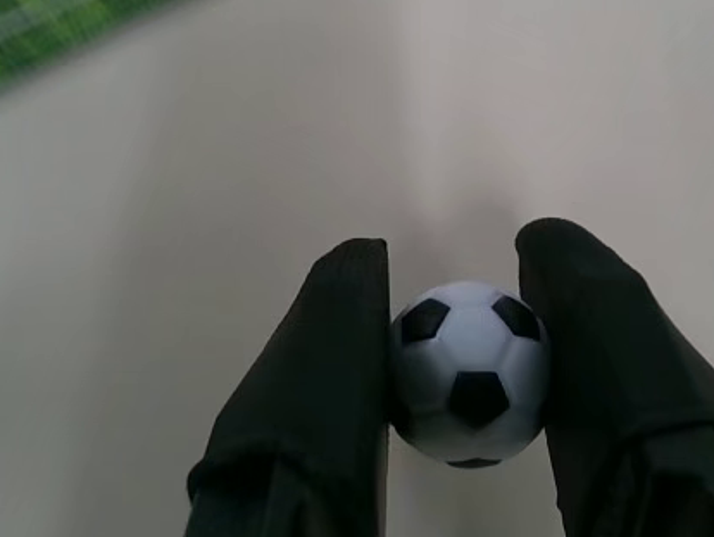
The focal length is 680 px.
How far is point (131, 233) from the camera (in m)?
0.113
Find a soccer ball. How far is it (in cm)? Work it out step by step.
Position in the image: (468, 346)
Edges: (469, 282), (469, 467)
Size in pixels = 467 − 282 = 185 px
True size ≈ 2.1 cm
Distance = focal length × true size ÷ size in pixels = 680 × 2.1 ÷ 185 = 7.7 cm
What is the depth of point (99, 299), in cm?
10.6
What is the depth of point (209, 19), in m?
0.142
